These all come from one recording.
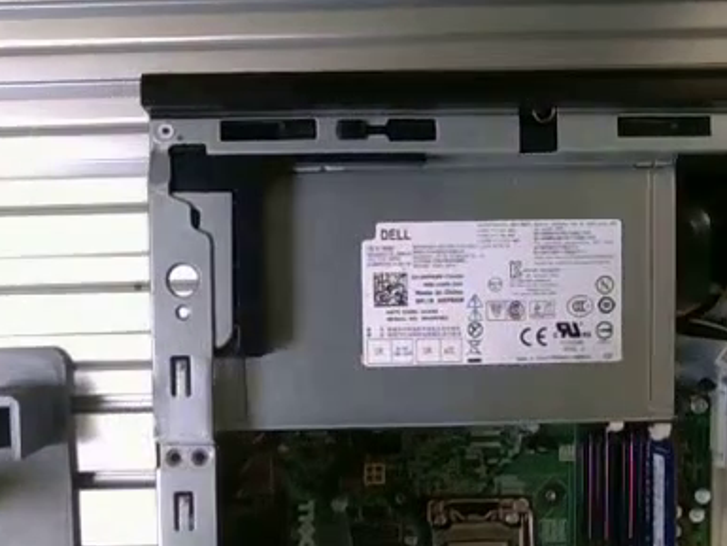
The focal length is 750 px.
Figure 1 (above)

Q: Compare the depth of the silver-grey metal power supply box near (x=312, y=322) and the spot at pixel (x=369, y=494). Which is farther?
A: spot at pixel (x=369, y=494)
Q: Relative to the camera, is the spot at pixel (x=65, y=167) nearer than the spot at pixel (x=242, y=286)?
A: no
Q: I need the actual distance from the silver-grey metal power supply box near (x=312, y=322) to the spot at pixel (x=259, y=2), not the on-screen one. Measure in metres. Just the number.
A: 0.216
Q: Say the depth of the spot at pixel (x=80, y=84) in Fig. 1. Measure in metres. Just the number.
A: 0.368
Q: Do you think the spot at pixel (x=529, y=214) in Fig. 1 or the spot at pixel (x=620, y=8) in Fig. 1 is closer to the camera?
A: spot at pixel (x=529, y=214) in Fig. 1
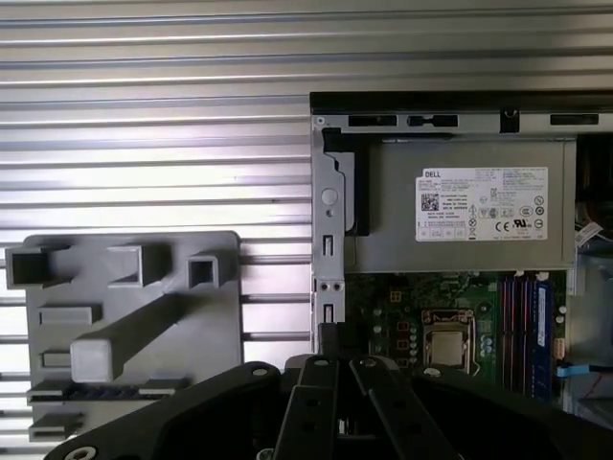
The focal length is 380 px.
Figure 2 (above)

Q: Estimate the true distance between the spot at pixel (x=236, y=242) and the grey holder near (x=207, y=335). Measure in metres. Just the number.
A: 0.098
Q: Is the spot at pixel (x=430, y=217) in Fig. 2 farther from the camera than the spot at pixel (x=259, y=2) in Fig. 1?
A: no
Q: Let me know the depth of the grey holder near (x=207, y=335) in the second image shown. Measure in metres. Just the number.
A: 0.380
